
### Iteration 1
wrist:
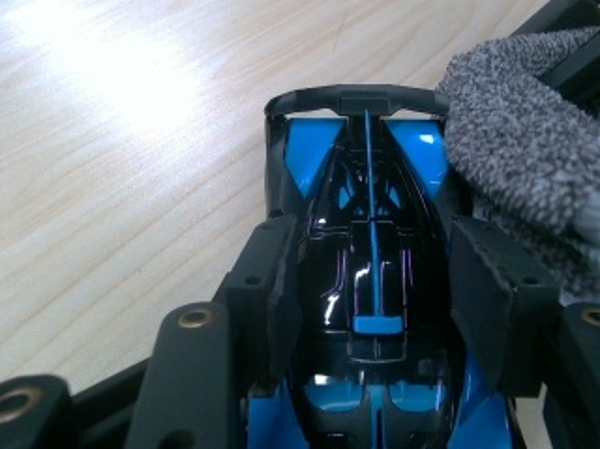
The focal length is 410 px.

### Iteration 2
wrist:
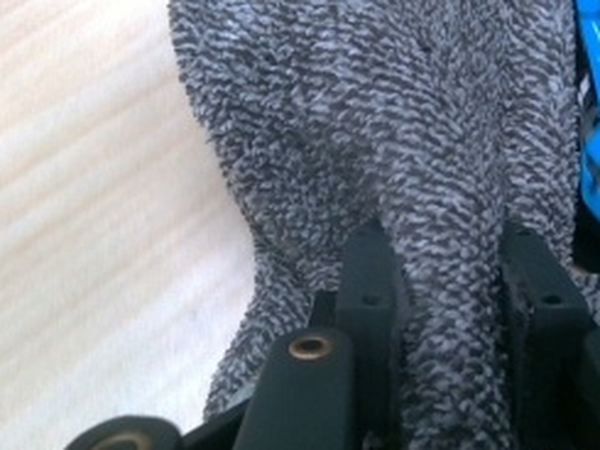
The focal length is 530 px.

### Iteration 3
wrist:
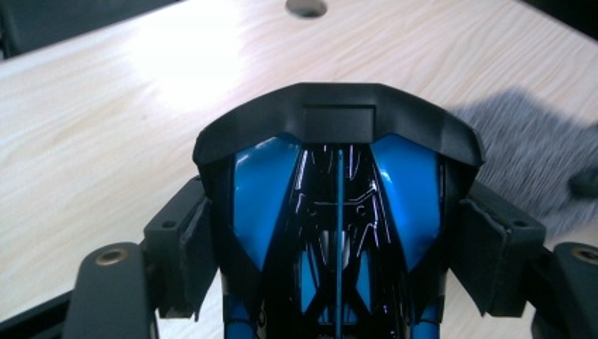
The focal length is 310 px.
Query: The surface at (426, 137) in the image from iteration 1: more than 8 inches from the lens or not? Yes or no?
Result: no
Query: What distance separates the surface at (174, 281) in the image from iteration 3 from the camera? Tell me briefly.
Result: I'd estimate 2.6 inches.
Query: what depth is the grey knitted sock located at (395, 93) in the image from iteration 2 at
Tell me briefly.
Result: That's 3.3 inches.
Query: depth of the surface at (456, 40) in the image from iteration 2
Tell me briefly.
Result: Depth: 3.5 inches.
